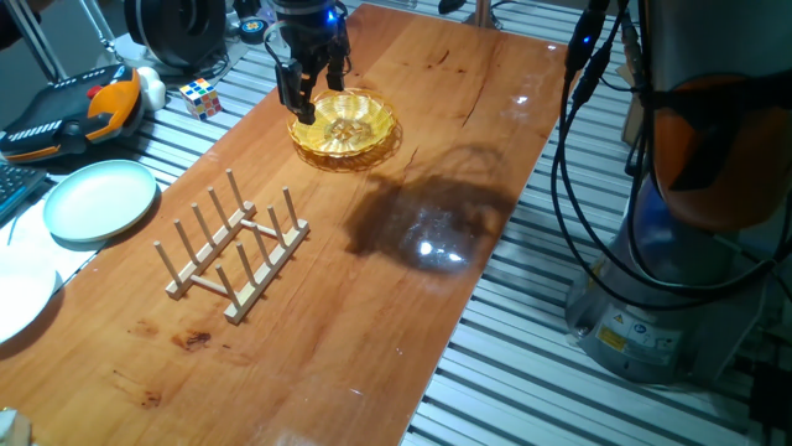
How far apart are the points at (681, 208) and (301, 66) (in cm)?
48.2
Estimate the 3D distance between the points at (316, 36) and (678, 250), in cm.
48.3
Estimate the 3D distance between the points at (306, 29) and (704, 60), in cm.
44.9
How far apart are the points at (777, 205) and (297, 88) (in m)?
0.542
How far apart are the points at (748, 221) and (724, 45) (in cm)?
14.8
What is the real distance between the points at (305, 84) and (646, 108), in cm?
43.3
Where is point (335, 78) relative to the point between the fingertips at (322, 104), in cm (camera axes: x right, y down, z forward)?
1.9, -4.1, 1.0
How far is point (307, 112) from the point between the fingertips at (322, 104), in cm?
5.4
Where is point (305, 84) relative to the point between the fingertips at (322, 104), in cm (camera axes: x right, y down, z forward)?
-1.4, -1.1, -7.3
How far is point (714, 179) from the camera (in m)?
0.476
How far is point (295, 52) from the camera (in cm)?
73.2
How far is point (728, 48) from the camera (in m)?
0.442
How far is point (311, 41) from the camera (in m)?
0.716
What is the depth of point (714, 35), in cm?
44.2
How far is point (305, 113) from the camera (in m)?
0.785
